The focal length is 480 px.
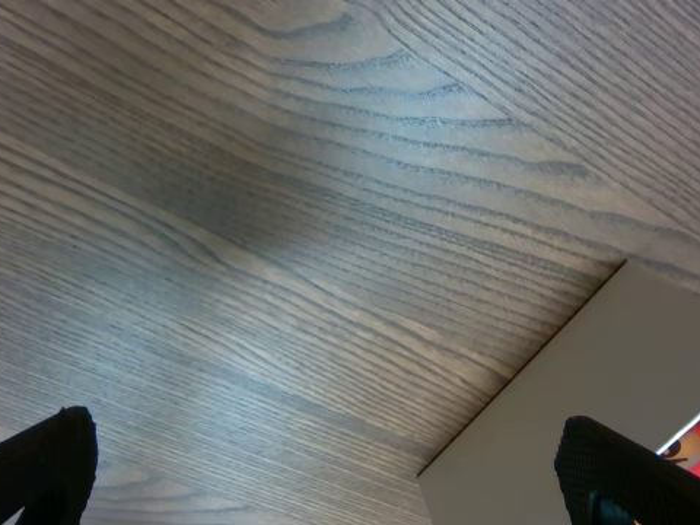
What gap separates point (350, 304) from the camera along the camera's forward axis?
0.866 feet

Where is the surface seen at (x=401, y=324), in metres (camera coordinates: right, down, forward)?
(0.029, 0.036, 0.273)

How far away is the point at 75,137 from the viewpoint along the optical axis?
213 mm

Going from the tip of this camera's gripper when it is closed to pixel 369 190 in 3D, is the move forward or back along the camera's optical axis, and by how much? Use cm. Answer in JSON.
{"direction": "forward", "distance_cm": 14.8}

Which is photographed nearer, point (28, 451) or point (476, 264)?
point (28, 451)

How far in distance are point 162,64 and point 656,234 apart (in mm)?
277

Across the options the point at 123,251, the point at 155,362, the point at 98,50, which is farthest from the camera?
the point at 155,362

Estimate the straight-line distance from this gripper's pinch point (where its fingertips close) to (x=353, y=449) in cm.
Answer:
22.3

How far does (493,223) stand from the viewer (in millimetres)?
259

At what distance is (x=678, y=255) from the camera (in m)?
0.283

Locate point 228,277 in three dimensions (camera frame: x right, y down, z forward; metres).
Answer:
(-0.065, 0.008, 0.249)

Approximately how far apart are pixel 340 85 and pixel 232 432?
20.7cm

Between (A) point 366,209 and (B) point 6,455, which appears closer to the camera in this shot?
(B) point 6,455

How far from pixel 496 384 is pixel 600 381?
0.064 meters

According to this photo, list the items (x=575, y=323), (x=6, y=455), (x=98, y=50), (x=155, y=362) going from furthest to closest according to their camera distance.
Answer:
(x=575, y=323) → (x=155, y=362) → (x=98, y=50) → (x=6, y=455)

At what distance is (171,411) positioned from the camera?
0.273 metres

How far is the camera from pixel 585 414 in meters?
0.245

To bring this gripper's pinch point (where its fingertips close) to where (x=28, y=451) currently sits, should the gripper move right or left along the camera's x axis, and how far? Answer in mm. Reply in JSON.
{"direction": "left", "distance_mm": 46}

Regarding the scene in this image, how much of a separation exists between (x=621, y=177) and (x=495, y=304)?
96 mm

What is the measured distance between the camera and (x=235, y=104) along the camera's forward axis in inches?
8.62

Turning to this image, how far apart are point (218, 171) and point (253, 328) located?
8.8 centimetres

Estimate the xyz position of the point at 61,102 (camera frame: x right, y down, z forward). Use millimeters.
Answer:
(-130, -72, 208)

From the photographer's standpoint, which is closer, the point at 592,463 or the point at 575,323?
the point at 592,463

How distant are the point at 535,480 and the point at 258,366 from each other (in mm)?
161

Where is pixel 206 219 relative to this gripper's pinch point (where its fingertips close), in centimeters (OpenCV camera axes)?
(-6.8, -5.6, 14.1)

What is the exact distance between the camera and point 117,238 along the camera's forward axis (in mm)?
233

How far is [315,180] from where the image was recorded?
0.237 metres
